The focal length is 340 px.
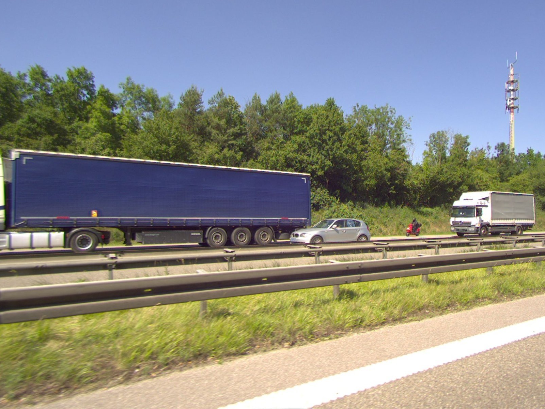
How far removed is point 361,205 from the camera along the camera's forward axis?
126 feet

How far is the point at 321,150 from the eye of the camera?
38.3 meters

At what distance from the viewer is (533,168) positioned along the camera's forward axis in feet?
191

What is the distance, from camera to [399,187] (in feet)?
140

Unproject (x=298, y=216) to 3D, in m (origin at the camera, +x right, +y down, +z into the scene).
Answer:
(1.52, 0.65, 19.32)

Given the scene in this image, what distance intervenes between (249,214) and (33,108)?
2387 cm

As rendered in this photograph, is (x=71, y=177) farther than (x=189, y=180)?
No

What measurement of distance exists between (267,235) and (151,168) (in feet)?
22.0

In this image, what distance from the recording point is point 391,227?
17070 mm

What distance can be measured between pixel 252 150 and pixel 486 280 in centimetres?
3539

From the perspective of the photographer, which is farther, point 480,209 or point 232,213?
point 480,209

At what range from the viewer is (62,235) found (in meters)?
14.3

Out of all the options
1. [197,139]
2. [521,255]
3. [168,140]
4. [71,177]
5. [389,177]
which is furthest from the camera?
[389,177]

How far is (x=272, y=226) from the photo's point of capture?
61.1 feet

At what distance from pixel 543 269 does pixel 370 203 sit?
3322 cm

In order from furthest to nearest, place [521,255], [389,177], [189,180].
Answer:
1. [389,177]
2. [189,180]
3. [521,255]

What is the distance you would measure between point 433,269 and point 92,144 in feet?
88.5

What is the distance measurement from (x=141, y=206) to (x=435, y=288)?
13.6 meters

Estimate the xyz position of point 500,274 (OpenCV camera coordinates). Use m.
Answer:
(4.54, 1.34, 6.37)

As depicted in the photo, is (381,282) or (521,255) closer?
(381,282)

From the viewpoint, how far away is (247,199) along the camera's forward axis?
1791 cm

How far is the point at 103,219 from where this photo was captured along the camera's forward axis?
14.9 meters

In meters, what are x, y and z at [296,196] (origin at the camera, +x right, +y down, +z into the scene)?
(1.42, -0.42, 19.27)
